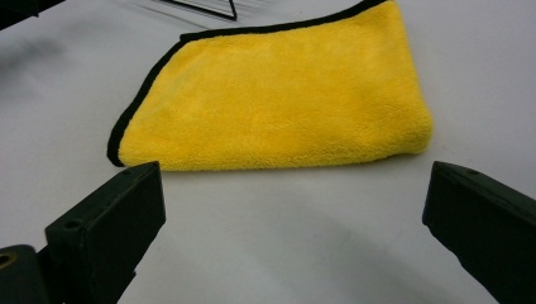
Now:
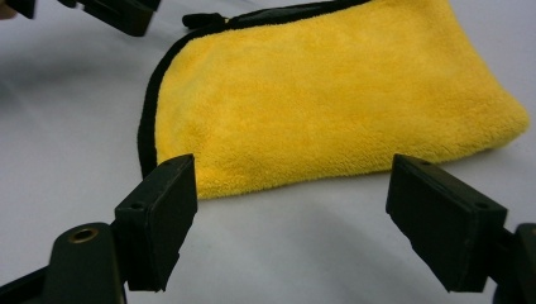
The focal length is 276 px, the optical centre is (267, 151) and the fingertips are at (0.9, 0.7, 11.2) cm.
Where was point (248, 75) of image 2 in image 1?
[222, 75]
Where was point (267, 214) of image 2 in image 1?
[211, 197]
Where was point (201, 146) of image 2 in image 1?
[167, 124]
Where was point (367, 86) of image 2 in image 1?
[312, 89]
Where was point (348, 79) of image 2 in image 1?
[299, 82]
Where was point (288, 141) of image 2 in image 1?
[232, 130]
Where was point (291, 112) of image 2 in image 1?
[244, 106]
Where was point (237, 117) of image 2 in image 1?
[201, 107]
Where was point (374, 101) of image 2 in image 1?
[313, 101]
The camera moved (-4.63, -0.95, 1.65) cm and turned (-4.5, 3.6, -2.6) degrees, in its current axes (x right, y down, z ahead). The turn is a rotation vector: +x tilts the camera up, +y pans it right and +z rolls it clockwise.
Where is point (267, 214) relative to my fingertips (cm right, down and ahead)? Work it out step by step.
In image 1: (211, 197)
Lens distortion: small
Corrected for the turn = (211, 197) rotated by (4.5, -3.6, 2.6) degrees = (192, 173)
Disparity in x = 192 - 267 = -75 px
Pixels from centre = 192 - 267 = -75 px
Depth = (focal length * move right - pixels from centre * move ahead) / disparity = (276 * (-4.63) - (-75) * 1.65) / (-75) = (-1277.88 - (-123.75)) / (-75) = -1154.13 / (-75) = 15.4 cm
Right of the camera = (x - centre x) * depth / focal length = (267 - 267) * 15.4 / 276 = 0.0 cm
Down from the camera = (y - centre y) * depth / focal length = (214 - 151) * 15.4 / 276 = 3.5 cm
Offset = (right, down, depth) - fingertips = (0.0, 3.5, 15.4) - (0.9, 0.7, 11.2) = (-0.9, 2.8, 4.2) cm
Is that point where the fingertips would close? no
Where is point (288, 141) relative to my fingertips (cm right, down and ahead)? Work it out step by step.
In image 1: (232, 130)
Lens distortion: small
Corrected for the turn = (232, 130) rotated by (4.5, -3.6, 2.6) degrees = (215, 106)
Disparity in x = 215 - 288 = -73 px
Pixels from centre = 215 - 267 = -52 px
Depth = (focal length * move right - pixels from centre * move ahead) / disparity = (276 * (-4.63) - (-52) * 1.65) / (-73) = (-1277.88 - (-85.8)) / (-73) = -1192.08 / (-73) = 16.3 cm
Right of the camera = (x - centre x) * depth / focal length = (288 - 267) * 16.3 / 276 = 1.2 cm
Down from the camera = (y - centre y) * depth / focal length = (141 - 151) * 16.3 / 276 = -0.6 cm
Offset = (right, down, depth) - fingertips = (1.2, -0.6, 16.3) - (0.9, 0.7, 11.2) = (0.3, -1.3, 5.1) cm
Is that point where the fingertips would close? no
